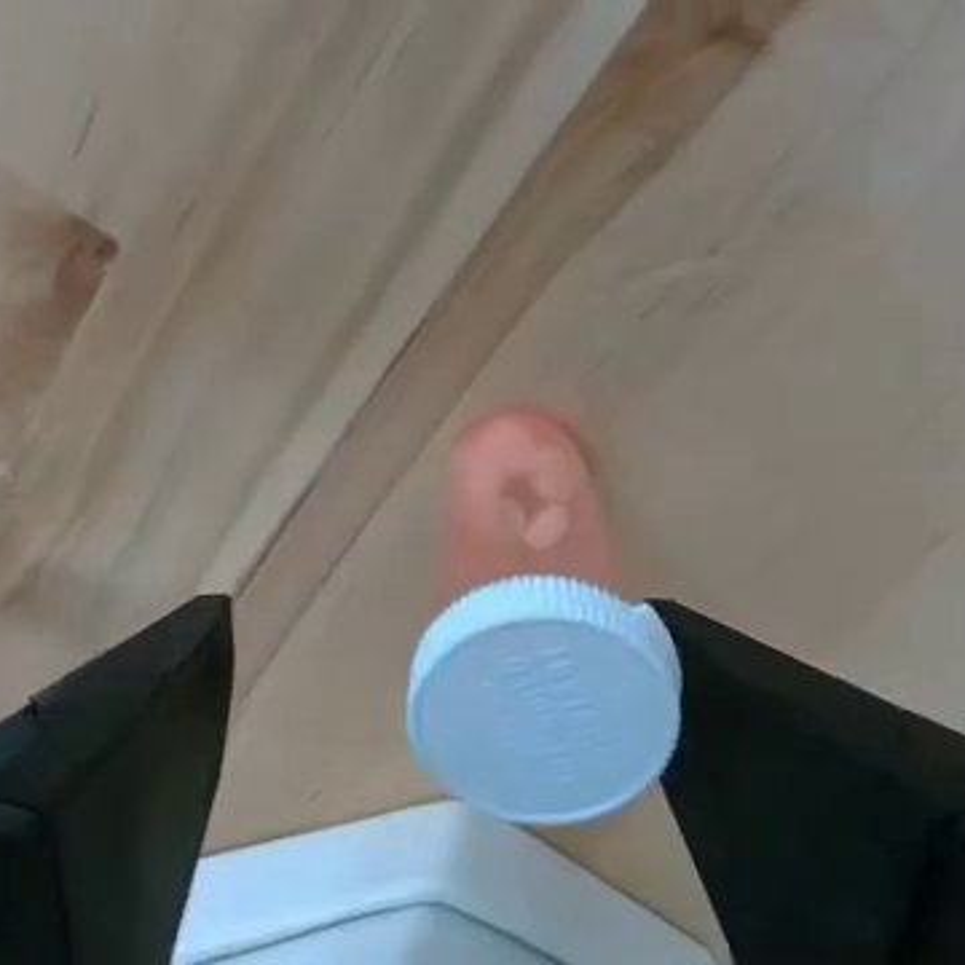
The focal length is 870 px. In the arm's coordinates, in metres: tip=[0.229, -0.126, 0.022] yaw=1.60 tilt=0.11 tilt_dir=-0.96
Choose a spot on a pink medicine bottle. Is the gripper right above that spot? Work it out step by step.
Pink medicine bottle: pixel (545, 703)
Spot straight below the gripper: (453, 537)
Offset right in the picture ~ 0.008 m
Offset up in the picture ~ 0.013 m, ignoring height (the point only appears below the landing spot because of the viewpoint)
Picture right, in the arm's axes = (cos(yaw), sin(yaw)) = (cos(1.60), sin(1.60)) = (-0.029, 1.000)
Picture up, in the arm's axes = (-sin(yaw), cos(yaw)) = (-1.000, -0.029)
Move = offset right * picture right + offset up * picture up = 0.008 * (-0.029, 1.000) + 0.013 * (-1.000, -0.029) = (-0.013, 0.008) m
New position = tip + move = (0.229, -0.126) + (-0.013, 0.008) = (0.216, -0.118) m
Distance to move = sqrt((-0.013)**2 + 0.008**2) = 0.015 m
Lined up (within 0.02 m)? 0.015 < 0.02, so yes
